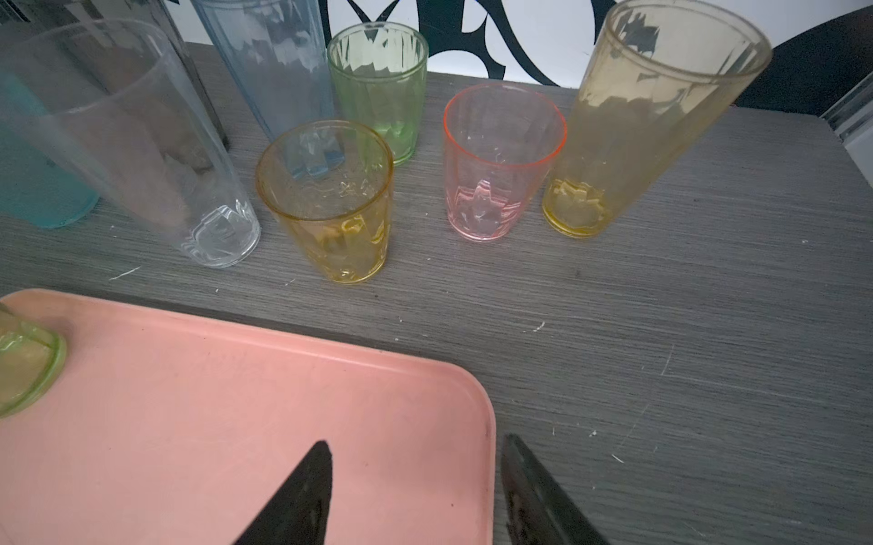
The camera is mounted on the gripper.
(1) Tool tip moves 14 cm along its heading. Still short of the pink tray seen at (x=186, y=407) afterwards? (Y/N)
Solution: N
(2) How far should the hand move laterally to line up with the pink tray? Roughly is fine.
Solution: The left/right gap between the gripper fingers and the pink tray measures 15 cm to the left.
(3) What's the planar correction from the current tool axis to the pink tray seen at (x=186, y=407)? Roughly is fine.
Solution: The sideways and vertical offset from the gripper's axis to the pink tray seen at (x=186, y=407) is 15 cm to the left and 8 cm down.
